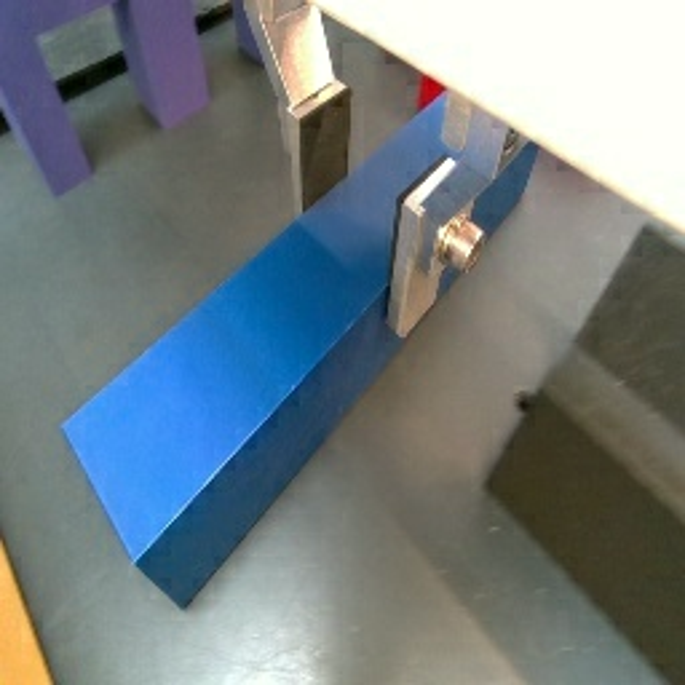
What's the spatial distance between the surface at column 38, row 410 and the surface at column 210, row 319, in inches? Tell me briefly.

approx 2.9 inches

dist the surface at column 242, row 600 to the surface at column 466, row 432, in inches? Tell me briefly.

Roughly 3.4 inches.

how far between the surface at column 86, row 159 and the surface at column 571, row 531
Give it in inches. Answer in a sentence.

They're about 9.9 inches apart.

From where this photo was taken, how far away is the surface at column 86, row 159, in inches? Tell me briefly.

Roughly 8.7 inches.

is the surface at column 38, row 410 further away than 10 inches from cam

no

